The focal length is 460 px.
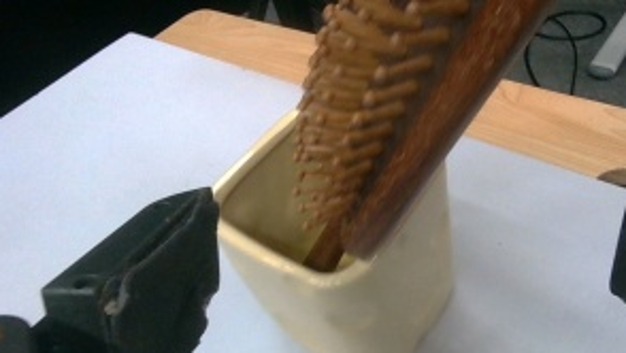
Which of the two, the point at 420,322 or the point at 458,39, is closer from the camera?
the point at 458,39

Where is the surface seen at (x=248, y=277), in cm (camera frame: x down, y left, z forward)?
(4.2, 2.6, 19.3)

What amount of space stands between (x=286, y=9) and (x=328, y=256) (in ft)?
4.797

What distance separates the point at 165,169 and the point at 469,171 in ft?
0.777

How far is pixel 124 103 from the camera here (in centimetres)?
46.5

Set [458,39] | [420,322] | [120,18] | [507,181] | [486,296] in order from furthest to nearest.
[120,18] > [507,181] > [486,296] > [420,322] > [458,39]

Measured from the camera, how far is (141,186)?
0.378 m

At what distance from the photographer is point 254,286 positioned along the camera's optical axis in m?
0.197

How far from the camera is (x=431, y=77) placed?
0.319 feet

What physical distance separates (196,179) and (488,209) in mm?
217

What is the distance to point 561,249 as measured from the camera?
249 millimetres

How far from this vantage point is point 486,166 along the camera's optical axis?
30.3 cm

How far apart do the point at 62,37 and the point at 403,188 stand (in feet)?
4.267

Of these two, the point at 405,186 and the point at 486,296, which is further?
the point at 486,296

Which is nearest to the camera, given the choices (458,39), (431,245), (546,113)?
(458,39)

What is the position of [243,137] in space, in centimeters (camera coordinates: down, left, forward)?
(-3.2, 5.5, 38.8)

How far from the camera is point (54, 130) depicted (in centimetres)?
46.1

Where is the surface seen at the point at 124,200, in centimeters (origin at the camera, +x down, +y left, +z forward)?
(1.9, 14.2, 37.2)

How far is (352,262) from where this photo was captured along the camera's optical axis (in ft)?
0.507

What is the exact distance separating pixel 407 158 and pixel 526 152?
25.9 centimetres

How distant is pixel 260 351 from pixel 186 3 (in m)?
1.334

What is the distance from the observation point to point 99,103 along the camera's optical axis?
0.475 meters

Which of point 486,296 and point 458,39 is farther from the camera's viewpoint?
point 486,296
